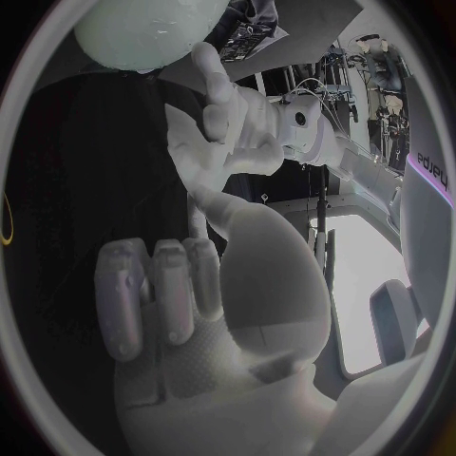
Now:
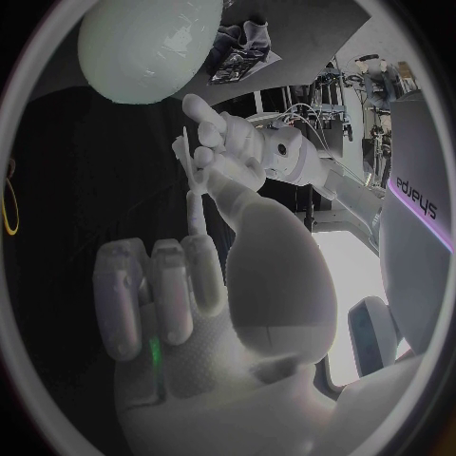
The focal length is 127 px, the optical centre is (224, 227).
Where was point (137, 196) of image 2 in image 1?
[142, 191]
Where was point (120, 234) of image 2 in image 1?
[126, 232]
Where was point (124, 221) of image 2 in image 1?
[130, 219]
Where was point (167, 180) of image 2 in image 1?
[173, 173]
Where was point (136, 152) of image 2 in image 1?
[138, 146]
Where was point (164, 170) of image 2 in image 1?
[169, 162]
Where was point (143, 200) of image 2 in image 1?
[149, 195]
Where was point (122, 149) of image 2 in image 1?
[123, 144]
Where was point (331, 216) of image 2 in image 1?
[339, 200]
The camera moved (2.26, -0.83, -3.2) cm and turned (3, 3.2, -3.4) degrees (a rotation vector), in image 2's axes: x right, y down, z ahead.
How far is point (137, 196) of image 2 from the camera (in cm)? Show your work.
Match in image 1: (142, 191)
Lens distortion: too large to triangulate
Estimated depth ≈ 53.8 cm
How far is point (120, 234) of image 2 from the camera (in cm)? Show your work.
Match in image 1: (126, 232)
Lens distortion: too large to triangulate
Estimated depth ≈ 45.5 cm
